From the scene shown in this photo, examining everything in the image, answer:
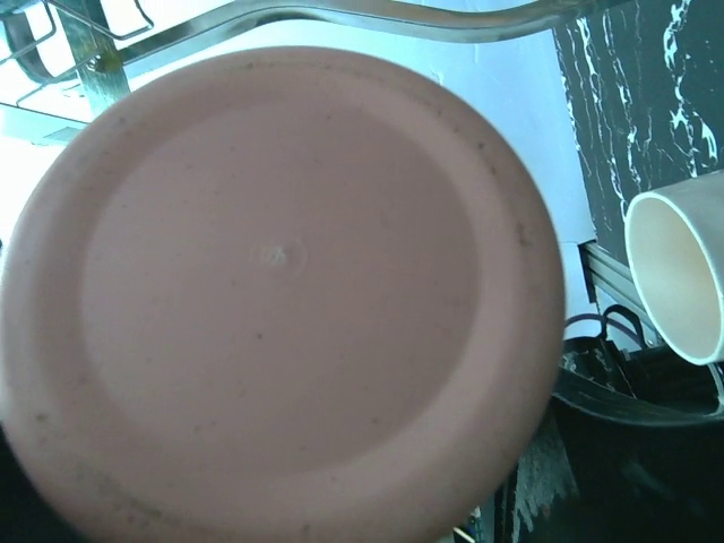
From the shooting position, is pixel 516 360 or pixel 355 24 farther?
pixel 355 24

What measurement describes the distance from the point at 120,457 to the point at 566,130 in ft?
2.122

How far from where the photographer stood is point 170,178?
0.200ft

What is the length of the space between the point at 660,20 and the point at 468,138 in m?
0.363

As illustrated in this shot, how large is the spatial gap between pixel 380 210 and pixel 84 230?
39mm

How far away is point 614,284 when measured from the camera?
0.576 meters

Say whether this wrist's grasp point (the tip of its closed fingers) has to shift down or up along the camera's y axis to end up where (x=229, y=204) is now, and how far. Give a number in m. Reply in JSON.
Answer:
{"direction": "up", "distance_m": 0.026}

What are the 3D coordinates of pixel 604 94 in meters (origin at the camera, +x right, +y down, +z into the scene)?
(0.242, -0.181, 0.441)

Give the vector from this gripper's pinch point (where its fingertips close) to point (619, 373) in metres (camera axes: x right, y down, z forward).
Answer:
(0.215, 0.063, 0.207)

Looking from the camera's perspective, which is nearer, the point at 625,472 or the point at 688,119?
the point at 625,472

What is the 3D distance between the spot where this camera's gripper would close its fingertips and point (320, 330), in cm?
9.7

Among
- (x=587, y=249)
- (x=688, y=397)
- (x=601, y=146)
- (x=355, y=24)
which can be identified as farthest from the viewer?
(x=587, y=249)

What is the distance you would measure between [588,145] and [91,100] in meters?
0.502

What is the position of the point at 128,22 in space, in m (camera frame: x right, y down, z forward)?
(-0.138, -0.149, 0.259)

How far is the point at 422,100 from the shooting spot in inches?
2.52

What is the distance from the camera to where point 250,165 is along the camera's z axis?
6.1cm

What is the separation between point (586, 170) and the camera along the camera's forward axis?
1.809 feet

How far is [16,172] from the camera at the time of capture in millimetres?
677

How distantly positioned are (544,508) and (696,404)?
1.225ft

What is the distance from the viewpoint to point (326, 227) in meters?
0.058

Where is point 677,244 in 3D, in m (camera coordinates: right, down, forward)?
(0.174, -0.017, 0.244)

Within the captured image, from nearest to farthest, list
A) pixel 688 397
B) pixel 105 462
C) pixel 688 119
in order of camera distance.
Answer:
pixel 105 462, pixel 688 119, pixel 688 397

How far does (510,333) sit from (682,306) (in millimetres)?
247

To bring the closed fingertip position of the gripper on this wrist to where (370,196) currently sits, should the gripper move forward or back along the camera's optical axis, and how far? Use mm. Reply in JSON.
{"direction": "back", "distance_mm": 90}

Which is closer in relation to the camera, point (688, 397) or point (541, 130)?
point (688, 397)

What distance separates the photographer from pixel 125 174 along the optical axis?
61mm

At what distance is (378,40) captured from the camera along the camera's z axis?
1.973 feet
